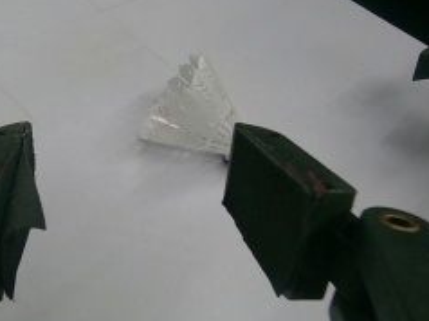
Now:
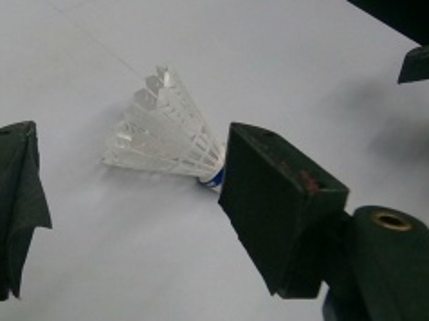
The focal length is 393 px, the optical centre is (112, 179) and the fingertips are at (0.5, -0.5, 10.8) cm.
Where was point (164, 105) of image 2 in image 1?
[198, 85]
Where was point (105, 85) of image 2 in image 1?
[141, 74]
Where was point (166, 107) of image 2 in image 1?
[200, 86]
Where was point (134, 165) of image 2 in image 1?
[167, 142]
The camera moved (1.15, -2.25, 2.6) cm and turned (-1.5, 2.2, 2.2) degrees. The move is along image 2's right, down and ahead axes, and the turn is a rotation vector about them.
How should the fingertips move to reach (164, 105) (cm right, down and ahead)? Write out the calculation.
Match in image 1: (198, 85)
Lens distortion: small
Without the rotation = (198, 85) rotated by (1.5, -2.2, -2.2) degrees = (179, 72)
Disparity in y = 72 − 105 = -33 px
Pixels from centre = 72 − 179 = -107 px
Depth = (focal length × move down − pixels from centre × move ahead) / disparity = (393 × (-2.25) − (-107) × 2.6) / (-33) = (-884.25 − (-278.2)) / (-33) = -606.05 / (-33) = 18.4 cm
Right of the camera = (x − centre x) × depth / focal length = (164 − 112) × 18.4 / 393 = 2.4 cm
Down from the camera = (y − centre y) × depth / focal length = (105 − 179) × 18.4 / 393 = -3.5 cm
From the fingertips = (right, down, depth) − fingertips = (2.4, -3.5, 18.4) − (0.5, -0.5, 10.8) = (1.9, -3.0, 7.6) cm
Would closing now pinch that exact spot? no
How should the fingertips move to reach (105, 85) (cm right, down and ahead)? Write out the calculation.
Match in image 1: (141, 74)
Lens distortion: small
Without the rotation = (141, 74) rotated by (1.5, -2.2, -2.2) degrees = (122, 62)
Disparity in y = 62 − 85 = -23 px
Pixels from centre = 62 − 179 = -117 px
Depth = (focal length × move down − pixels from centre × move ahead) / disparity = (393 × (-2.25) − (-117) × 2.6) / (-23) = (-884.25 − (-304.2)) / (-23) = -580.05 / (-23) = 25.2 cm
Right of the camera = (x − centre x) × depth / focal length = (105 − 112) × 25.2 / 393 = -0.4 cm
Down from the camera = (y − centre y) × depth / focal length = (85 − 179) × 25.2 / 393 = -6.0 cm
From the fingertips = (right, down, depth) − fingertips = (-0.4, -6.0, 25.2) − (0.5, -0.5, 10.8) = (-0.9, -5.5, 14.4) cm
Would closing now pinch that exact spot? no
